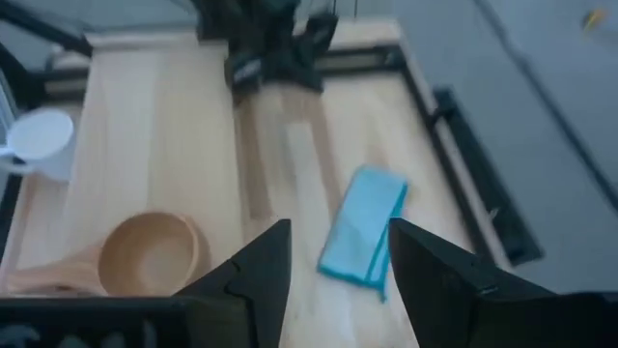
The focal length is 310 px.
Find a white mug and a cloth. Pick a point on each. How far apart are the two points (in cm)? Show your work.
White mug: pixel (42, 131), depth: about 45.9 cm
Cloth: pixel (354, 257), depth: about 48.7 cm
Difference in the image plane: about 50.5 cm
Depth difference = 48.7 - 45.9 = 2.8 cm
Total distance = sqrt(difference in the image plane^2 + depth difference^2) = sqrt(50.5^2 + 2.8^2) = 50.6 cm
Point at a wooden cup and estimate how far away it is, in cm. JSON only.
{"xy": [149, 259], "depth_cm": 30.6}
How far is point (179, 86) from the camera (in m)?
0.446
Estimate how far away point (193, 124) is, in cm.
41.8
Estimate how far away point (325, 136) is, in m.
0.606
